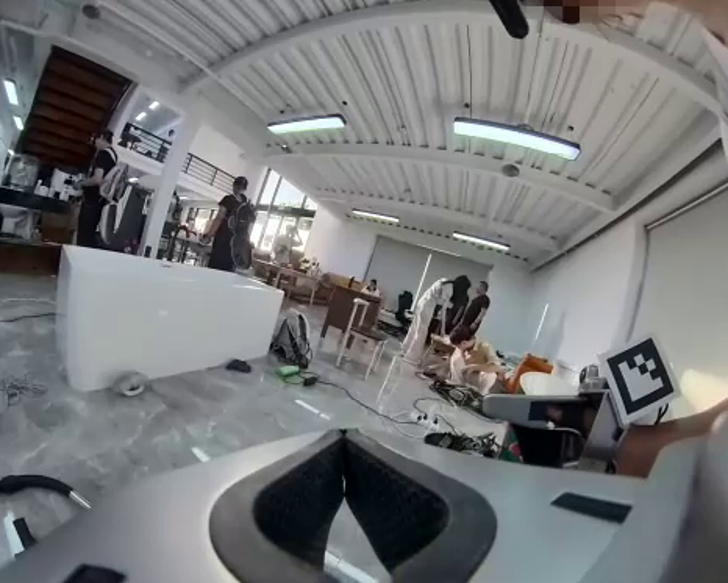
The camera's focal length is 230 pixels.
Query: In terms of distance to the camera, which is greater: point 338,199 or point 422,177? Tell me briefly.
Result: I'd go with point 338,199.
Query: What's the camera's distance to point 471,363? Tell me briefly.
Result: Around 2.62m.
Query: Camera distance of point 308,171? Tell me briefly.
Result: Around 4.84m.
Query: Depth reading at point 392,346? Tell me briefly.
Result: I'd estimate 4.13m.
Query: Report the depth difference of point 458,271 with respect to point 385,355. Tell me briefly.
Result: Looks like 2.22m.
